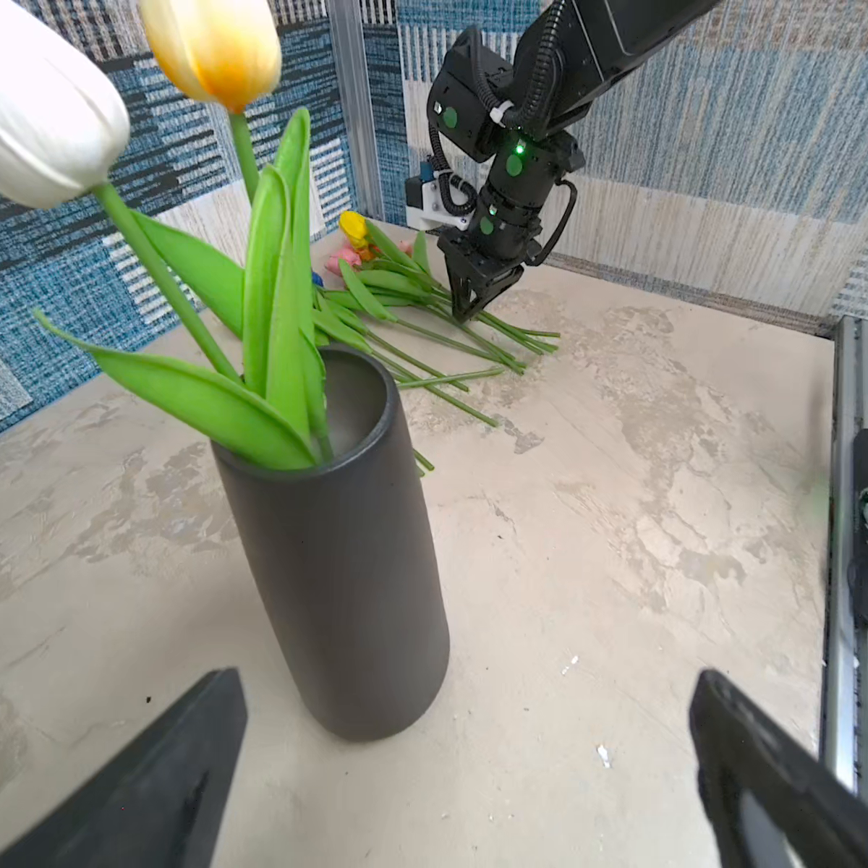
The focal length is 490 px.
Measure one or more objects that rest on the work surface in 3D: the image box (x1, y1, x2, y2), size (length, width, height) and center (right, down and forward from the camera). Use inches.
dark gray cylindrical vase: [213, 345, 449, 741], [3.3, 2.4, 8.4], [-1.1, 3.0, 9.7] in

